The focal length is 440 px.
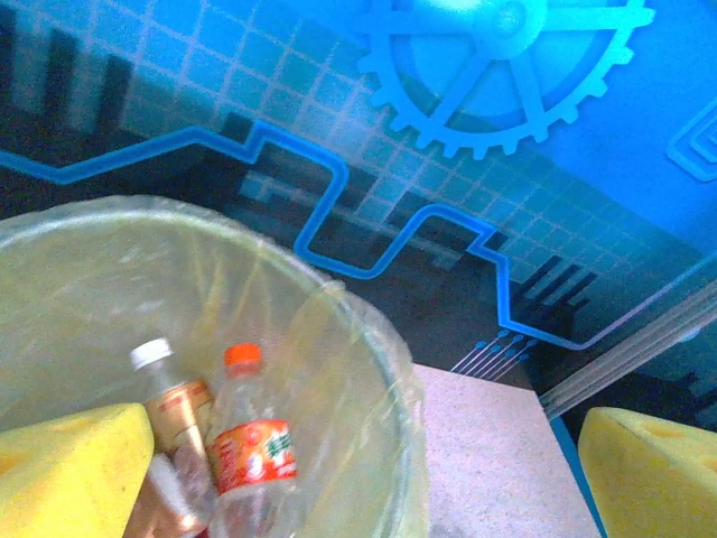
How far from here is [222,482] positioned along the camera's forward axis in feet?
0.998

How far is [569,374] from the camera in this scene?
87.8 cm

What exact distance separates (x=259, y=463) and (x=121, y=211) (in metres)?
0.193

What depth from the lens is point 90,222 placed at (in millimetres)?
264

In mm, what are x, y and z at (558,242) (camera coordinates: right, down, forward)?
(283, -36, 614)

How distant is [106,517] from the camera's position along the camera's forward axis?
0.080 meters

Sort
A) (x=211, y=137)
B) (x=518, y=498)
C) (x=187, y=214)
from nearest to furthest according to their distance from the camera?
(x=187, y=214) < (x=211, y=137) < (x=518, y=498)

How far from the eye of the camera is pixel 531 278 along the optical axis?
658 millimetres

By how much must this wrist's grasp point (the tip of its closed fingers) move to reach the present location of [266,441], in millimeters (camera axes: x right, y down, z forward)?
(-68, 90, 221)

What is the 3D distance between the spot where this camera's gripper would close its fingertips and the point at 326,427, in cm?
25.8

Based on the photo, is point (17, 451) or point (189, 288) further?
point (189, 288)

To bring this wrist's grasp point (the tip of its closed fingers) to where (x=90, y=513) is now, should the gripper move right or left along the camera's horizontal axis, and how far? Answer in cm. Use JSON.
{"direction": "left", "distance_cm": 4.8}

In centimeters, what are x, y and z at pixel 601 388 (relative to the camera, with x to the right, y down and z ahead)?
(47.6, 23.5, 84.8)

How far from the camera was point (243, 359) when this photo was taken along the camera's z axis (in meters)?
0.362

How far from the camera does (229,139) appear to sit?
1.457 feet

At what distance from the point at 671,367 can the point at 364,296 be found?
0.570 m

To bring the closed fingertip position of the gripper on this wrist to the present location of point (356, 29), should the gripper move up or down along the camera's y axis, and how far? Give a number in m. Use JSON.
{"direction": "up", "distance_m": 0.249}

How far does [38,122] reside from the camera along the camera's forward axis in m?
0.406

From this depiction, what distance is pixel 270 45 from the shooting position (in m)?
0.389

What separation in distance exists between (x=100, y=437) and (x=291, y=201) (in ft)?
1.455

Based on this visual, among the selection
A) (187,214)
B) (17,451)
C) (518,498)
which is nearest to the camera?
(17,451)

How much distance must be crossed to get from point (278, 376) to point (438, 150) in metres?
0.297

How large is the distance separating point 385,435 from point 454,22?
36.0cm

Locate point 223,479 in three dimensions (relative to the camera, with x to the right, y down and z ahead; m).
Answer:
(-0.095, 0.148, 0.305)

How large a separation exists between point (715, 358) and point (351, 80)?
2.406 ft

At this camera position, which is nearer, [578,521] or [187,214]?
[187,214]

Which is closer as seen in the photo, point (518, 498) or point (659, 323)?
point (518, 498)
